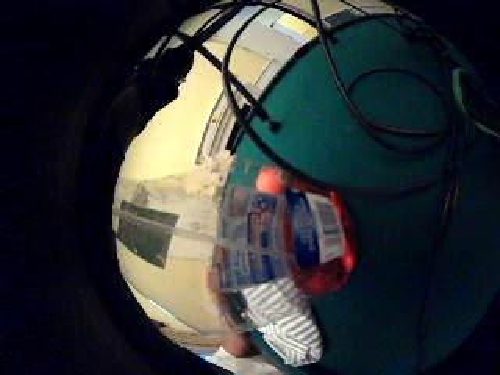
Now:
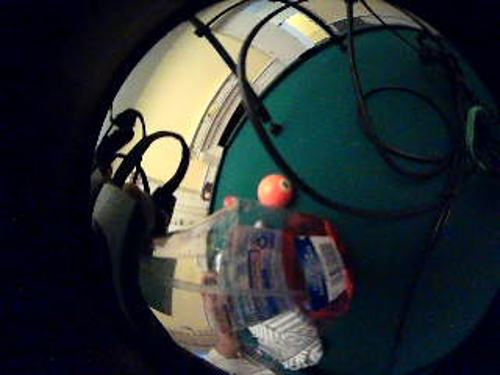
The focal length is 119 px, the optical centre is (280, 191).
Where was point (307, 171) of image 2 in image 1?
[306, 161]
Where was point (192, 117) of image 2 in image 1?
[198, 123]
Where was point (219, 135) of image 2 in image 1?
[225, 139]
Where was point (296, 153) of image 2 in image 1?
[295, 147]
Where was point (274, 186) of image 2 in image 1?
[270, 179]
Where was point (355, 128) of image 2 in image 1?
[349, 114]
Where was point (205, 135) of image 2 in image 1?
[212, 140]
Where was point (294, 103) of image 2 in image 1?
[292, 100]
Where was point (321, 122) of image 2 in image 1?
[317, 113]
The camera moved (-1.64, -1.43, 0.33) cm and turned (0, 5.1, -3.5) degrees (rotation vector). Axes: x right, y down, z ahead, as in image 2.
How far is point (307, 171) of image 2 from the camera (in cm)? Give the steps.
In image 1: (306, 161)
Lens distortion: small
Corrected for the turn = (306, 161) rotated by (0, -5.1, 3.5) degrees = (297, 163)
Parallax in x = 297 − 307 = -10 px
Pixels from centre = 297 − 280 = 17 px
Depth = (focal length × move right − pixels from centre × move ahead) ÷ parallax = (119 × (-1.64) − 17 × 0.33) ÷ (-10) = (-195.16 − 5.61) ÷ (-10) = -200.77 ÷ (-10) = 20.1 cm
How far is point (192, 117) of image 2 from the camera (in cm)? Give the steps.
In image 1: (198, 123)
Lens distortion: too large to triangulate
Depth ≈ 184.8 cm
